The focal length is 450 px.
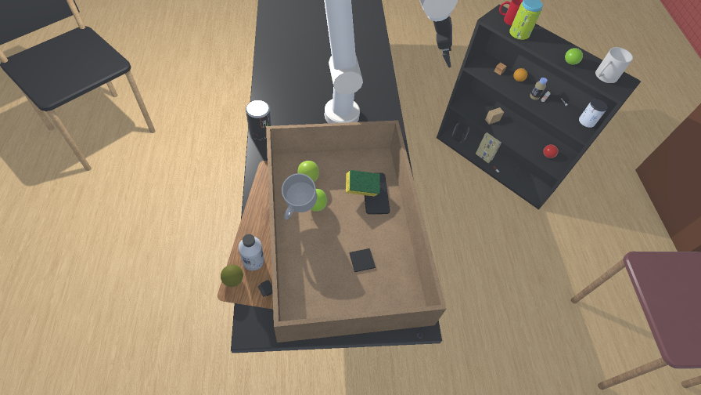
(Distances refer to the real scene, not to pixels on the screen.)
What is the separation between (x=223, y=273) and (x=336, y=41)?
693mm

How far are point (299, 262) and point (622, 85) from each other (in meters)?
1.513

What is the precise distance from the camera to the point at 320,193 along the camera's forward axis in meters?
1.279

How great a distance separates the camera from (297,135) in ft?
4.490

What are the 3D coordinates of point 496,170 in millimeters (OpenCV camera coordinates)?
(814, -151, 2520)

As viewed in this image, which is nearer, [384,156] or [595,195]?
[384,156]

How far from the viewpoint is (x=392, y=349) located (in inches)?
76.63

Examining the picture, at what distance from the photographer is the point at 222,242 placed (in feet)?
7.116

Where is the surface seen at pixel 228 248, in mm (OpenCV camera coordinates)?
(-584, 241, 2155)

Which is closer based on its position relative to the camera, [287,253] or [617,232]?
[287,253]

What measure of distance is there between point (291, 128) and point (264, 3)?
813 millimetres

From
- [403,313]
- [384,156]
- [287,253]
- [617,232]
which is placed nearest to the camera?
[403,313]

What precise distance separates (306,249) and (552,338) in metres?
1.383

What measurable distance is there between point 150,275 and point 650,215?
8.469 ft

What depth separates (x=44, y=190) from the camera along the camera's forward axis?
225.2cm

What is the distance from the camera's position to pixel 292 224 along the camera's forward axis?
128.8 cm

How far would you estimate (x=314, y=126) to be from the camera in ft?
4.412

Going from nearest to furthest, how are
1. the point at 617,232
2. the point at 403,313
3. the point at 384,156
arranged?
the point at 403,313, the point at 384,156, the point at 617,232

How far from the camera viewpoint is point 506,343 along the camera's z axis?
6.562 ft

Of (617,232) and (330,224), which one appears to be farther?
(617,232)

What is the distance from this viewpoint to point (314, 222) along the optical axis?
129.6 cm

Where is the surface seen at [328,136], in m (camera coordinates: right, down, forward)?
(-0.069, -0.187, 1.390)

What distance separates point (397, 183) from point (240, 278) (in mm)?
552
